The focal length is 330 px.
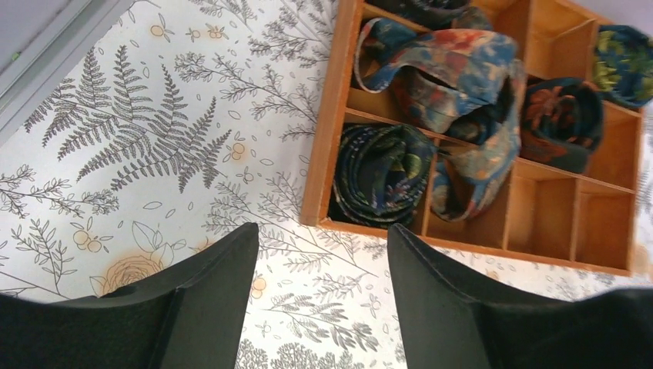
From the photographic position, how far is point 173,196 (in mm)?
247

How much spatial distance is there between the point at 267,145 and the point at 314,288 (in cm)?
12.5

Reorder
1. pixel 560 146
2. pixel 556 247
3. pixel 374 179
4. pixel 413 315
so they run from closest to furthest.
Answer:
pixel 413 315, pixel 374 179, pixel 560 146, pixel 556 247

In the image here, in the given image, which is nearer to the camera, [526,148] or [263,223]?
[263,223]

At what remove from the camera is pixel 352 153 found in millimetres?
239

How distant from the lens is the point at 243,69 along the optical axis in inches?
10.55

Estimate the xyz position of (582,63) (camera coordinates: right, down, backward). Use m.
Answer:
(0.262, -0.128, -0.337)

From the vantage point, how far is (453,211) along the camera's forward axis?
30.8cm

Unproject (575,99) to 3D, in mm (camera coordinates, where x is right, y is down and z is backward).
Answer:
(234, -83, -309)

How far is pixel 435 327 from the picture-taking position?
86mm

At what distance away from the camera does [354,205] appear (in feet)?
0.81

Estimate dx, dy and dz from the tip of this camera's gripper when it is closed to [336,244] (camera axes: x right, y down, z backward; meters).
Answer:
(0.010, 0.029, -0.137)

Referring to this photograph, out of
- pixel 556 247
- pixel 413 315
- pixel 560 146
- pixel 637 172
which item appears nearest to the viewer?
pixel 413 315

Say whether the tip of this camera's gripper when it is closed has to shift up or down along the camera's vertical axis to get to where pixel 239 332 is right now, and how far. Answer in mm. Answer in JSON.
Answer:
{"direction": "down", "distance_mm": 33}

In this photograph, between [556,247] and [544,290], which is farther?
[544,290]

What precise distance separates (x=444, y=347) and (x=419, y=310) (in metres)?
0.02

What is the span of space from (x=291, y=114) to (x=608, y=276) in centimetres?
42.3

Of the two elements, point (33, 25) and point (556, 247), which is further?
point (556, 247)

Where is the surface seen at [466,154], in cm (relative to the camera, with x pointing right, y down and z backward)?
(10.1, -2.4, -24.2)

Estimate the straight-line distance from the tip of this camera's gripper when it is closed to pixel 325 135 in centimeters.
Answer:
12.0

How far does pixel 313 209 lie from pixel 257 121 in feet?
0.29

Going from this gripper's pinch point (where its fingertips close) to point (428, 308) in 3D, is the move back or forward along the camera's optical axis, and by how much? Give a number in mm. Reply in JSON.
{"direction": "back", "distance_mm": 58}

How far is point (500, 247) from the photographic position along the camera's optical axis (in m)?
0.29

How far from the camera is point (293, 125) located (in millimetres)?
279

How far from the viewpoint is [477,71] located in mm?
247

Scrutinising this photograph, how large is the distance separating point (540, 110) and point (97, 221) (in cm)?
35.4

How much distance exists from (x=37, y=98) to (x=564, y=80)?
409 millimetres
